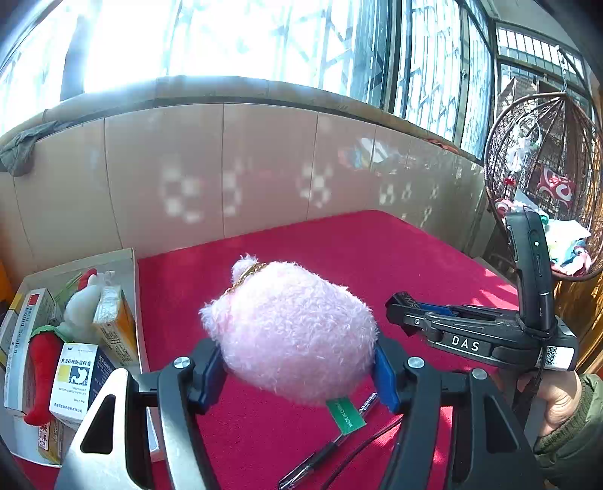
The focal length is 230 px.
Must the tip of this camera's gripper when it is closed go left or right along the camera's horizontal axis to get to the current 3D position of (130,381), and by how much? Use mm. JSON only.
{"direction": "left", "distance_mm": 61}

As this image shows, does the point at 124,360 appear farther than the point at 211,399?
Yes

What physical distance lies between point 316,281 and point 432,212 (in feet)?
3.639

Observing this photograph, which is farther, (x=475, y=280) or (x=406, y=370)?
(x=475, y=280)

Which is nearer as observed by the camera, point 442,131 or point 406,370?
point 406,370

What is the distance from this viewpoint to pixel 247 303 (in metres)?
0.090

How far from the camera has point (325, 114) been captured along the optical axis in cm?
42.6

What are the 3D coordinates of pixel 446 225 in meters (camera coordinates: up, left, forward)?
(0.182, -0.911, 1.215)

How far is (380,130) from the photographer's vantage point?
53.8 cm

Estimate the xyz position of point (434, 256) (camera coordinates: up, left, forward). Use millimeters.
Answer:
(-3, -296, 447)

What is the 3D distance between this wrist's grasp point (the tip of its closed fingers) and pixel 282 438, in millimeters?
129

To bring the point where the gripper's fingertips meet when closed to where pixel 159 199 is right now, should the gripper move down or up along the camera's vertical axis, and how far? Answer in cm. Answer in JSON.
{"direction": "up", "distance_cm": 12.7}

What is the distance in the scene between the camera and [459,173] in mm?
1036

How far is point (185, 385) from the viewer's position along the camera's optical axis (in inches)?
2.62

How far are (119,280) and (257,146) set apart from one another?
33.2 centimetres

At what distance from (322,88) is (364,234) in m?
0.512

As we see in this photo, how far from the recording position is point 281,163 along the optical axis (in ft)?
1.413

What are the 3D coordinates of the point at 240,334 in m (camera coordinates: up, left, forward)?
(-0.030, 0.022, 0.083)

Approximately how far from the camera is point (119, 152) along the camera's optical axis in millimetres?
248

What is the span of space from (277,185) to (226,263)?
0.618 ft

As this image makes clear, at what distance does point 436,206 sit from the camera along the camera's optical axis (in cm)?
98.4

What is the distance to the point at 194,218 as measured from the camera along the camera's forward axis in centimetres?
38.2

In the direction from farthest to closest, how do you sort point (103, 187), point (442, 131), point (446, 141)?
point (442, 131) → point (446, 141) → point (103, 187)

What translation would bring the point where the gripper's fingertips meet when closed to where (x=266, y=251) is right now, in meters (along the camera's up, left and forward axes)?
(0.041, 0.056, 0.278)

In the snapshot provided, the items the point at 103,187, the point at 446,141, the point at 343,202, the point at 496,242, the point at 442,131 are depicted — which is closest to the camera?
the point at 103,187

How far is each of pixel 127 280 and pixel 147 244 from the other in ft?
0.266

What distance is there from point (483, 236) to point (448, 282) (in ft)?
5.774
